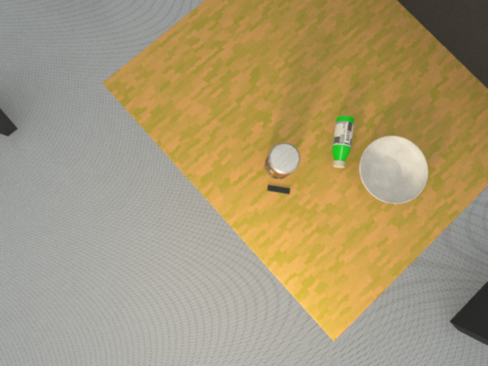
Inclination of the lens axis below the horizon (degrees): 83
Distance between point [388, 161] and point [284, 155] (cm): 31.8
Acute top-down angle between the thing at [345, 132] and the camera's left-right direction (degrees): 80
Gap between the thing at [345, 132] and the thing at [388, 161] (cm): 2.9
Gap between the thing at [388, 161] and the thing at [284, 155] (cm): 16.6
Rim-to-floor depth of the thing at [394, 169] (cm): 4.0
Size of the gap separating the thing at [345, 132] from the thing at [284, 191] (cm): 12.6
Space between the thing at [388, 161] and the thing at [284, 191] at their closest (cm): 17.9
